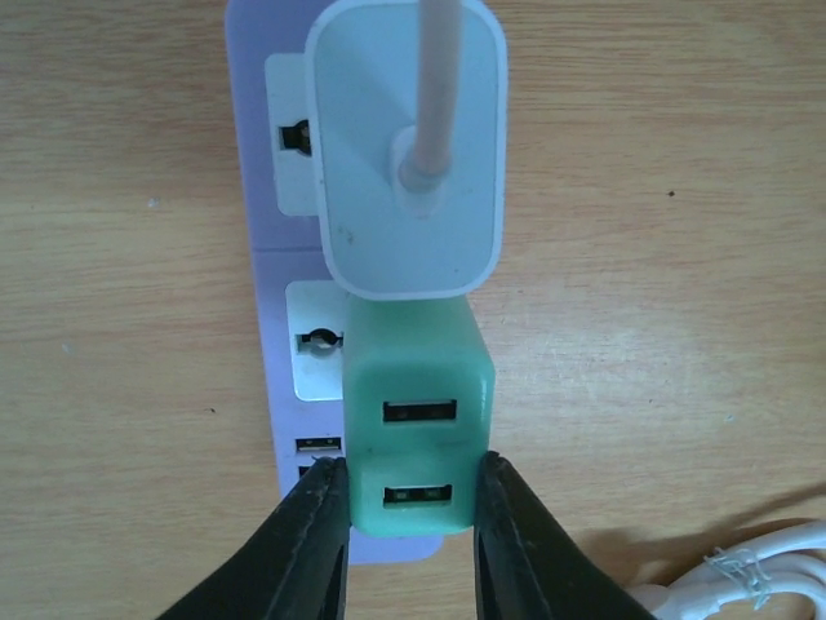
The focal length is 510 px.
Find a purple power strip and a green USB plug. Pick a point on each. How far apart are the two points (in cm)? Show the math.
Purple power strip: pixel (265, 29), depth ≈ 10.1 cm
Green USB plug: pixel (420, 375), depth ≈ 8.2 cm
Offset in the image plane ≈ 7.4 cm
Depth offset = 10.1 - 8.2 = 1.9 cm
Straight-line distance = √(offset in the image plane² + depth offset²) = √(7.4² + 1.9²) = 7.6 cm
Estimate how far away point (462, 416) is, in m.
0.085
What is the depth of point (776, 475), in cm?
19.5
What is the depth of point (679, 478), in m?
0.193
